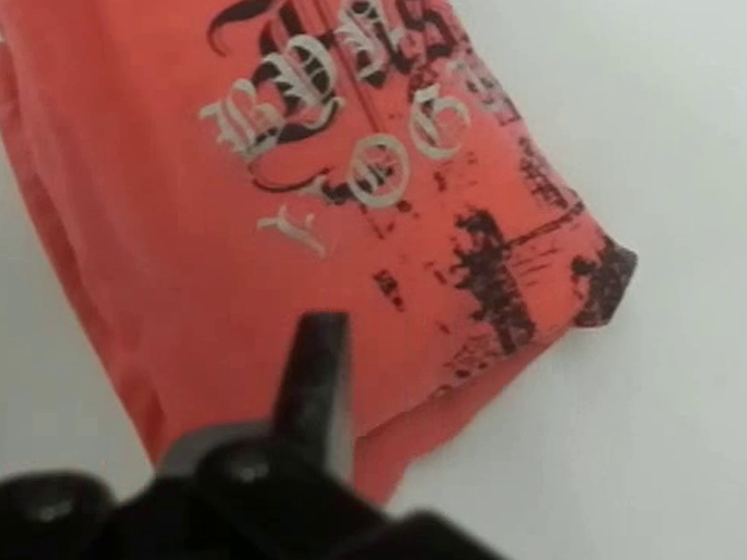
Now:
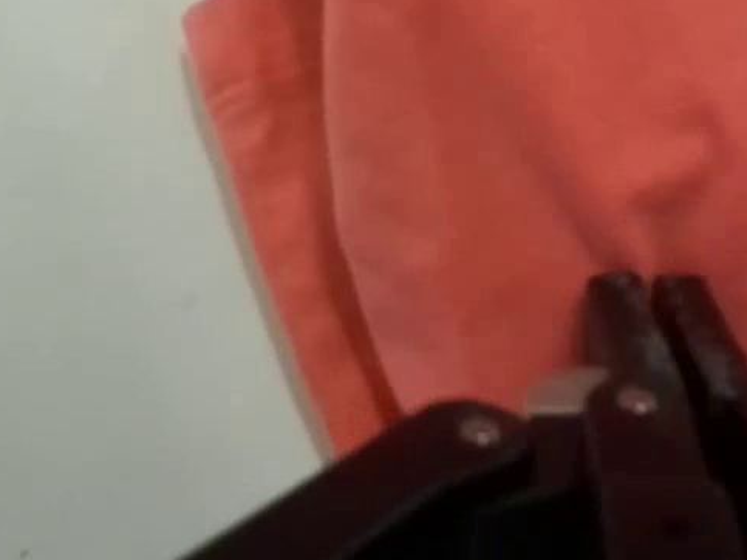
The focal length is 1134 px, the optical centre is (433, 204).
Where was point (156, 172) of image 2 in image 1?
out of view
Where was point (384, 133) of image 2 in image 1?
[45, 134]
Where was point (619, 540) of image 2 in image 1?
on the gripper
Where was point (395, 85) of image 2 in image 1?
[48, 116]
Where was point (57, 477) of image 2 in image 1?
out of view
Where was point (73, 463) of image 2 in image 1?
out of view
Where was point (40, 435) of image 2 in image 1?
out of view
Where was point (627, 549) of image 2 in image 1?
on the gripper
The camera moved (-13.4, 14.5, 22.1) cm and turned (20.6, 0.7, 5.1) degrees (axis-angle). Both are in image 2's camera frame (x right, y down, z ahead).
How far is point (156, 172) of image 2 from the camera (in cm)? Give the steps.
In image 1: out of view, so can't triangulate
Depth by eye ~ 20.7 cm
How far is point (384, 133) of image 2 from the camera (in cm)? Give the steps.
In image 1: (45, 134)
Lens distortion: small
Corrected for the turn = (45, 134) rotated by (-20.6, -0.7, -5.1) degrees = (23, 591)
Parallax in y = 591 - 133 = 458 px
Pixels from centre = 591 - 204 = 387 px
Depth = (focal length * move down - pixels from centre * move ahead) / parallax = (1134 * 14.5 - 387 * 22.1) / 458 = (16443 - 8552.7) / 458 = 7890.3 / 458 = 17.2 cm
